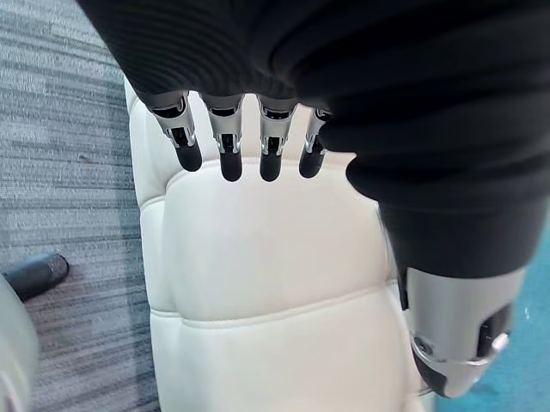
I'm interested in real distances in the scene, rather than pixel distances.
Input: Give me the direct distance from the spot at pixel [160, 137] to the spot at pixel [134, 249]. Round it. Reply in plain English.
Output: Close to 12 in.
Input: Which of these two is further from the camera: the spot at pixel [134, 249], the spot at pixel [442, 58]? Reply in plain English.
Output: It's the spot at pixel [134, 249].
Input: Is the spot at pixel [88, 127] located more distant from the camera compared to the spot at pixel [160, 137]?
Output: yes
